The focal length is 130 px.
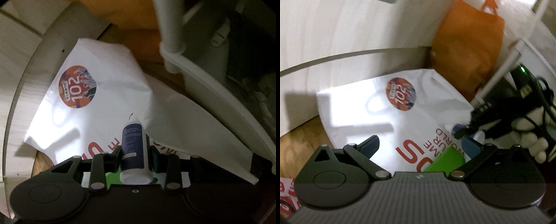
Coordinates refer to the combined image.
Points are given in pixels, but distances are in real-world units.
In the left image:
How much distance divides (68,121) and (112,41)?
0.191 meters

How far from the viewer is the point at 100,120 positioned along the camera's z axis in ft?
0.717

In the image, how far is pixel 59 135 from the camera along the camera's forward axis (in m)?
0.233

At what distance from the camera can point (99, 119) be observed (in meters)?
0.220

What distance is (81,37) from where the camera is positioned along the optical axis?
8.41 inches

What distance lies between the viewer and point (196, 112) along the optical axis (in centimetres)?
16.8

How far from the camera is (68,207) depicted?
35 millimetres

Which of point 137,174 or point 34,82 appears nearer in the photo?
point 137,174

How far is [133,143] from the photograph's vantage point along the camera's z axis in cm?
12.2

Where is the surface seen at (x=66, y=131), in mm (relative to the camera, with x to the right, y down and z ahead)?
(-136, 30, 230)

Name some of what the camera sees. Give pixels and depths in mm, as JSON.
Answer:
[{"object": "white bag", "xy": [107, 96], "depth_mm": 219}, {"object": "dark blue label", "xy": [133, 147], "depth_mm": 117}]

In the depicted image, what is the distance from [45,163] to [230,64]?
17.47 inches

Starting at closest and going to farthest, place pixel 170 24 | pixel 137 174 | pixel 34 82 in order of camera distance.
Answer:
pixel 170 24 → pixel 137 174 → pixel 34 82

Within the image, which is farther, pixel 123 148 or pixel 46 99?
pixel 46 99

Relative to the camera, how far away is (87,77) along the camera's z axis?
0.219m

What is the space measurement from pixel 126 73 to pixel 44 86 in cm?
19.4

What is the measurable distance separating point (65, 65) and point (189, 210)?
0.273 metres

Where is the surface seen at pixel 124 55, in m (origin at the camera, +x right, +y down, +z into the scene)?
(-0.012, -0.071, 0.137)
